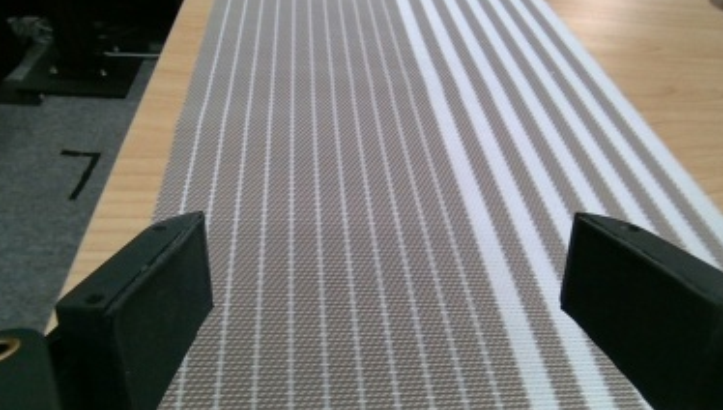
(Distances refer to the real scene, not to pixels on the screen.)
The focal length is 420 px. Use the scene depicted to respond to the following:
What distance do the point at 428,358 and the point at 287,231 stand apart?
8.2 centimetres

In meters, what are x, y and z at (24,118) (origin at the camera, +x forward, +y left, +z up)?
(1.123, 0.930, 0.237)

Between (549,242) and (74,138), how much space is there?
1.258 meters

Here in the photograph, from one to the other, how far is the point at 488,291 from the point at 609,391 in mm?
58

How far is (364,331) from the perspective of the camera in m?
0.166

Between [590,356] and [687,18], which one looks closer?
[590,356]

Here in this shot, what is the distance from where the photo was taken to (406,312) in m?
0.174

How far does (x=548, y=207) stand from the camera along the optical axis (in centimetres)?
22.4

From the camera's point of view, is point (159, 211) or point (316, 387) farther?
point (159, 211)

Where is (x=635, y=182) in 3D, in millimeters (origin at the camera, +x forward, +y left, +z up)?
(248, -159, 13)

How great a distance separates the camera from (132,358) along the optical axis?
0.064 metres

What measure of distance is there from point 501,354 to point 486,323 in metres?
0.013

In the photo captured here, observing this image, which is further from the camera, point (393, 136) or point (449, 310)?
point (393, 136)

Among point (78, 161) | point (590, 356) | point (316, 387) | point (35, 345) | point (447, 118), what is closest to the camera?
point (35, 345)

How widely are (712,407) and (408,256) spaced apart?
13.1 centimetres

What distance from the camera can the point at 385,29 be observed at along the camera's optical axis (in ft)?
1.077

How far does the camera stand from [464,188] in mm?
226

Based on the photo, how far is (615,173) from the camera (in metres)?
0.251

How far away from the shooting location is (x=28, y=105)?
3.814 ft

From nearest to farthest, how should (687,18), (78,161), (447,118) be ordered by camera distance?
(447,118), (687,18), (78,161)

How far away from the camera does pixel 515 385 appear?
0.160 metres

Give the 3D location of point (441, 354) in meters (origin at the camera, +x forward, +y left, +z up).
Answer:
(0.164, -0.031, -0.059)

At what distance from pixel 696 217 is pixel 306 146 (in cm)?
21.9
